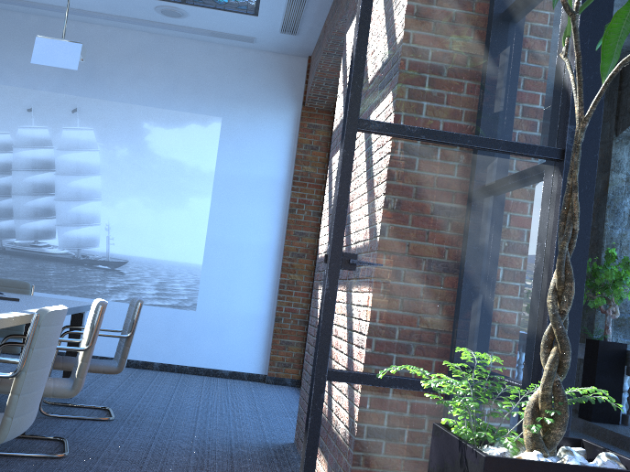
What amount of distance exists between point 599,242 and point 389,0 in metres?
7.36

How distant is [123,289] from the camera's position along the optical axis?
31.5 ft

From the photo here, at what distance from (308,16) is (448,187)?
6178 millimetres

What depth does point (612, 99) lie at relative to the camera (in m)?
9.56

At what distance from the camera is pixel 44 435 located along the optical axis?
16.7 ft

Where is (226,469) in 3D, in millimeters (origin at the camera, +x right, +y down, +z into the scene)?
(-534, 1414, 4897)

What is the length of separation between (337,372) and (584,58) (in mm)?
1364

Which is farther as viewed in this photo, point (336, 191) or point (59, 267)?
point (59, 267)

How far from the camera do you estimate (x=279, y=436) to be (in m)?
6.23

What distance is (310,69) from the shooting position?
31.9 feet

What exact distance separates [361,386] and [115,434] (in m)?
3.39

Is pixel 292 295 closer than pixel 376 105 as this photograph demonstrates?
No

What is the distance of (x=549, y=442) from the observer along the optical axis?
4.86 ft

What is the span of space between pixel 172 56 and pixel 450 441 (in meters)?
8.93

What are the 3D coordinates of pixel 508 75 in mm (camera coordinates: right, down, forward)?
(665, -551, 2783)

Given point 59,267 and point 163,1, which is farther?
point 59,267

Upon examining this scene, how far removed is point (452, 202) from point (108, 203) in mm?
7492

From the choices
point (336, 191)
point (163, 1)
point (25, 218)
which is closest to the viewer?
point (336, 191)

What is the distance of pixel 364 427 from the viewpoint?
104 inches

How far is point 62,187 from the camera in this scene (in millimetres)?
9582

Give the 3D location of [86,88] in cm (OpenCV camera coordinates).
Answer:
(-271, -176, 969)

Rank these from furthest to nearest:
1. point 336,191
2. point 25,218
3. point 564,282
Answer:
point 25,218 → point 336,191 → point 564,282

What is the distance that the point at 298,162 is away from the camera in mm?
9825
